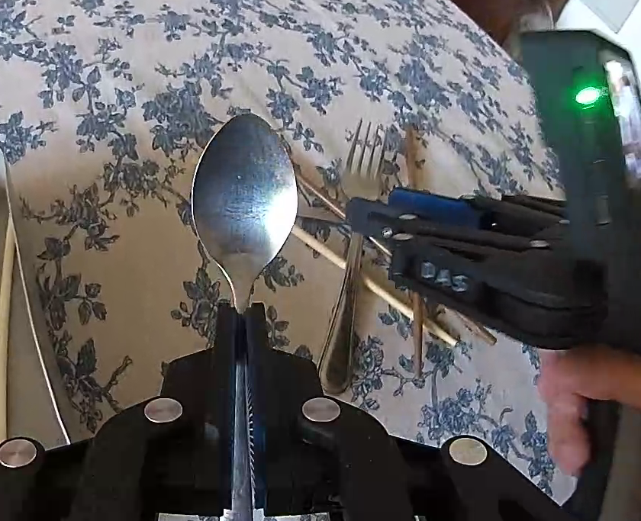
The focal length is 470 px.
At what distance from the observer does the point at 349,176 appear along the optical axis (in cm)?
31.6

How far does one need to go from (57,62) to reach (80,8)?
3.35 inches

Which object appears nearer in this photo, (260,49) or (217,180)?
(217,180)

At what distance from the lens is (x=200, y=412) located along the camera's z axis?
0.085 meters

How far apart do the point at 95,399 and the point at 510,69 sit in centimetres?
53.5

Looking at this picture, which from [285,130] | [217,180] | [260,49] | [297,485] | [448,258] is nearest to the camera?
[297,485]

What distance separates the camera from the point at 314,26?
0.408 metres

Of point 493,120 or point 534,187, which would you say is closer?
point 534,187

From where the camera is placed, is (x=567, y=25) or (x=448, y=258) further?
(x=567, y=25)

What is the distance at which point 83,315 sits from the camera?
0.700 ft

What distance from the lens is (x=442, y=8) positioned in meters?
0.531

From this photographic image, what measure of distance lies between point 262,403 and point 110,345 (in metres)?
0.151

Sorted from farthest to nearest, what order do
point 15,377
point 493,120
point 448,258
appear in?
point 493,120
point 15,377
point 448,258

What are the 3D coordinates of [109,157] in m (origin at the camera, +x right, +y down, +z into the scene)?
(-0.129, -0.062, 0.263)

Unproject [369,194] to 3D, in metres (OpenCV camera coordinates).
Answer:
(0.034, -0.043, 0.313)

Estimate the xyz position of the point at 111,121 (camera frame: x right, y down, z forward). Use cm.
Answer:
(-13.8, -9.1, 27.9)

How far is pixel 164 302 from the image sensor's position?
23.2 centimetres

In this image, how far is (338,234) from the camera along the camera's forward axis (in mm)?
291

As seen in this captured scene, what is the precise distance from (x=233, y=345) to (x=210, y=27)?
1.119ft

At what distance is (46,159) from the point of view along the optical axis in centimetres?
24.8

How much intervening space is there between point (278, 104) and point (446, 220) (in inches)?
6.56

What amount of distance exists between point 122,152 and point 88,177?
0.028 meters

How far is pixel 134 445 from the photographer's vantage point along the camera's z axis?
0.071 meters
